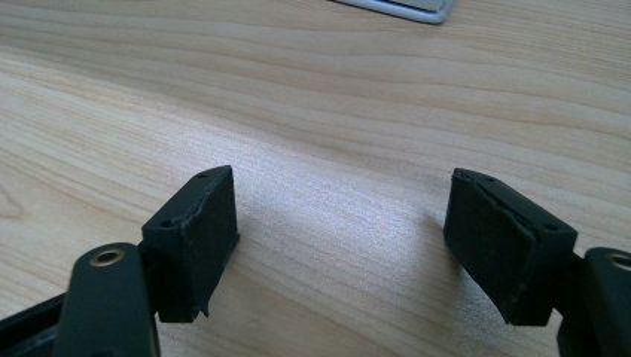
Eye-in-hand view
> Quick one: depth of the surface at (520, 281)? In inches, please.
2.5
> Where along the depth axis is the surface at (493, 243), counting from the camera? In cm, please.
7.1
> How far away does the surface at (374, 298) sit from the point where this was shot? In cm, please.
9.6
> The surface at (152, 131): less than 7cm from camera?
nope
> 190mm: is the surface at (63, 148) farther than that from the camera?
nope
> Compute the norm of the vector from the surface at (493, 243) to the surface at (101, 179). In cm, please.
12.4
